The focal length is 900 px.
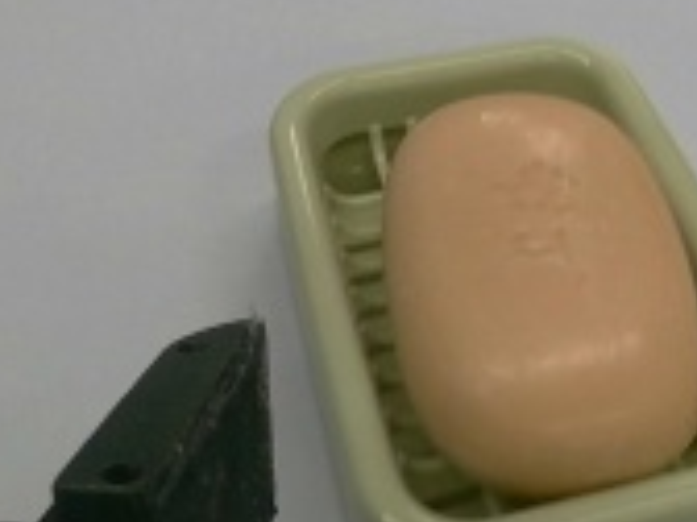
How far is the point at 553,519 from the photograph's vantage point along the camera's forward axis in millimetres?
143

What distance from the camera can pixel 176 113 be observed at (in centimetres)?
25.5

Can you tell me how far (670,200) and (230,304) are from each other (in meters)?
0.101

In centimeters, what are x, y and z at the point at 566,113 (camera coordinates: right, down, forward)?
(4.5, -3.0, 18.5)

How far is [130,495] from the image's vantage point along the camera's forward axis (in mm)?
67

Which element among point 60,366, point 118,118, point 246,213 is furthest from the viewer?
point 118,118

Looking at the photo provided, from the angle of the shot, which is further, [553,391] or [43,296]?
[43,296]

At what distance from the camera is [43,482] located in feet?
0.613

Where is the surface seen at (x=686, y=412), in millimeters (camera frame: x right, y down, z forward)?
(60, 27, 154)

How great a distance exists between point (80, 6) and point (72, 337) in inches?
4.84

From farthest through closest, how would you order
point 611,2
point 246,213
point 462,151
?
1. point 611,2
2. point 246,213
3. point 462,151

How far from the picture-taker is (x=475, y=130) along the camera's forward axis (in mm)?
184

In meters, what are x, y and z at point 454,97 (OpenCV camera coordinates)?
(0.025, -0.038, 0.215)

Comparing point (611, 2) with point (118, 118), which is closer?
point (118, 118)

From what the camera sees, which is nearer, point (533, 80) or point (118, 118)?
point (533, 80)

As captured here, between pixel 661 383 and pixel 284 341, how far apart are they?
0.086 metres

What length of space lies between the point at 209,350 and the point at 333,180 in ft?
0.418

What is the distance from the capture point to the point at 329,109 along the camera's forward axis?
20.9cm

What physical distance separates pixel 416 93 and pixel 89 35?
115mm

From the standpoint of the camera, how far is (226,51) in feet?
0.887

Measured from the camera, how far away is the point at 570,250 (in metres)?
0.164

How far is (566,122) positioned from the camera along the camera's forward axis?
0.182m

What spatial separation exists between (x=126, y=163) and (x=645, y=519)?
16.1cm
